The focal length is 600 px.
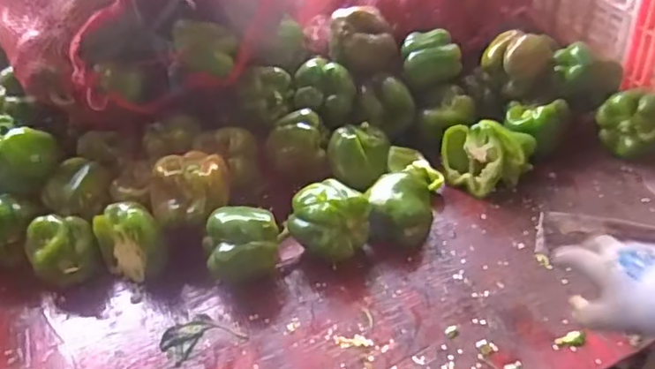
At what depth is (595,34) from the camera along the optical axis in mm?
950

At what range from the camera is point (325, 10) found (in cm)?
97.0

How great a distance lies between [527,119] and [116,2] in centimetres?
56.1

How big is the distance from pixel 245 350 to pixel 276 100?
1.170ft

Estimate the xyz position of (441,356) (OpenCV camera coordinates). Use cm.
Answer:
(12.0, 18.0, 62.8)

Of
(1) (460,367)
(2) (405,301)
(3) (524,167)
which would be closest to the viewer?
(1) (460,367)

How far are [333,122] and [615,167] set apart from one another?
0.391 meters

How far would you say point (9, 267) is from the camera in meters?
0.744

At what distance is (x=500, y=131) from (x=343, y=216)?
0.237 metres

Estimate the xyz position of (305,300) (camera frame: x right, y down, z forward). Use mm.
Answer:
(-25, 135, 698)

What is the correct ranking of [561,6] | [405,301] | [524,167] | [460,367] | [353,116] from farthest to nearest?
[561,6]
[353,116]
[524,167]
[405,301]
[460,367]

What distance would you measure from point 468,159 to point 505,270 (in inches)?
6.83

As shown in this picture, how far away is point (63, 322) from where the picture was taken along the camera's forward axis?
2.299 feet

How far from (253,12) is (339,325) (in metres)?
0.438

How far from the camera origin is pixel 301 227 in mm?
707

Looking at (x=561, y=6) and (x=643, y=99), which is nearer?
(x=643, y=99)

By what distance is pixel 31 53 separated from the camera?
76.6 cm

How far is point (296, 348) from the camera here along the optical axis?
646 millimetres

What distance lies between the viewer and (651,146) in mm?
798

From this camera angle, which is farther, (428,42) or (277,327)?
(428,42)

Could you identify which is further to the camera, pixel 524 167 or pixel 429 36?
pixel 429 36

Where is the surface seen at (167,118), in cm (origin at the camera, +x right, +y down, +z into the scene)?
(-22.6, -9.3, 84.3)

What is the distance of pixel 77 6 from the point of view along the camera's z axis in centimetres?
77.3
